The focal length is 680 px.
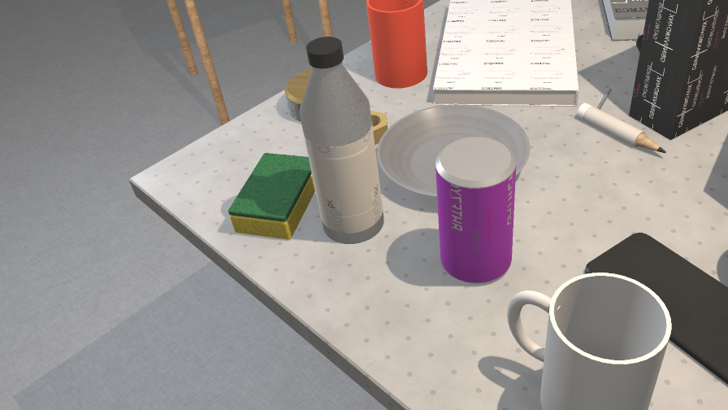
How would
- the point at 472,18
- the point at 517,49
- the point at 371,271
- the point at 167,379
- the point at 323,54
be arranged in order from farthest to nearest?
1. the point at 167,379
2. the point at 472,18
3. the point at 517,49
4. the point at 371,271
5. the point at 323,54

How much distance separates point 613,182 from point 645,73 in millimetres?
130

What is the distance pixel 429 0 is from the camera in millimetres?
2613

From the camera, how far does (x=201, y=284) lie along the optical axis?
162.9 centimetres

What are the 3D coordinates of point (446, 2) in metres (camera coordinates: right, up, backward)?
(0.127, 0.311, -1.047)

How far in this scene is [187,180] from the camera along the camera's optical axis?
78.5cm

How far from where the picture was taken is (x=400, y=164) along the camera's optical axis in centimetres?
74.7

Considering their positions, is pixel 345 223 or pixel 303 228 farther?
pixel 303 228

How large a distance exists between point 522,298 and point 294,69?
194.7cm

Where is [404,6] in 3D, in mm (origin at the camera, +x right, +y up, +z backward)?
(52, 255, -874)

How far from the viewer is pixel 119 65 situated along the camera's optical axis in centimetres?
250.1

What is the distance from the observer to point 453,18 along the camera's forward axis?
3.140ft

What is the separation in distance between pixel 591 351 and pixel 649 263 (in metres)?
0.119

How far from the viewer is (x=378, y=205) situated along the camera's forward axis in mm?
667

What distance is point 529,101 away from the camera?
816 millimetres

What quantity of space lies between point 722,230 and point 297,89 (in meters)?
0.491

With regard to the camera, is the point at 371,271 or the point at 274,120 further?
the point at 274,120
